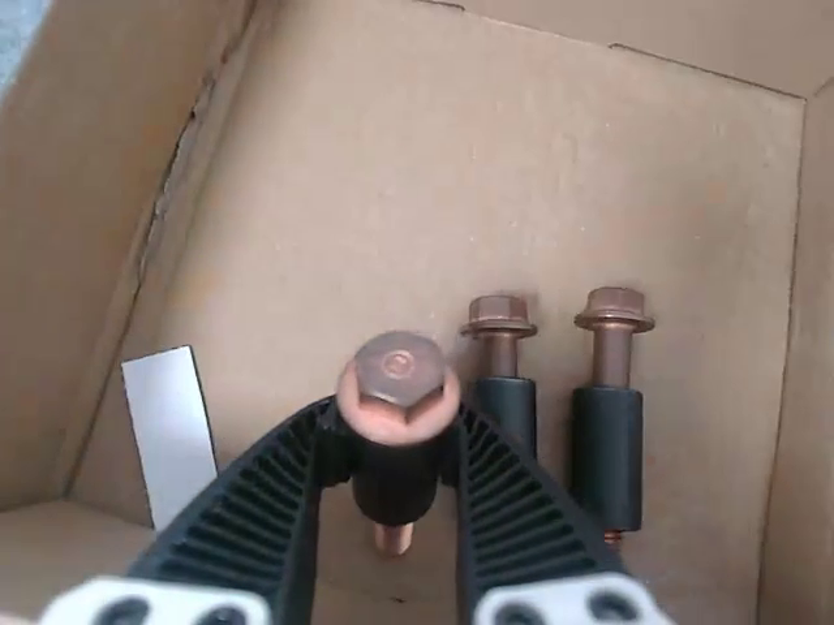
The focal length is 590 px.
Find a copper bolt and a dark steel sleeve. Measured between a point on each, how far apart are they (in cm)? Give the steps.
Copper bolt: pixel (499, 324), depth ≈ 15.7 cm
Dark steel sleeve: pixel (606, 432), depth ≈ 15.1 cm
Gap in the image plane ≈ 3.8 cm
Depth gap = 15.7 − 15.1 = 0.6 cm
Straight-line distance = √(gap in the image plane² + depth gap²) = √(3.8² + 0.6²) = 3.8 cm
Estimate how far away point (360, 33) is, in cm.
18.9
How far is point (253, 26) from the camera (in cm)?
18.7
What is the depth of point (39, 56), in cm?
11.4
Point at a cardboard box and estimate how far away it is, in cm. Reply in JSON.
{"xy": [265, 182], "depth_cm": 17.5}
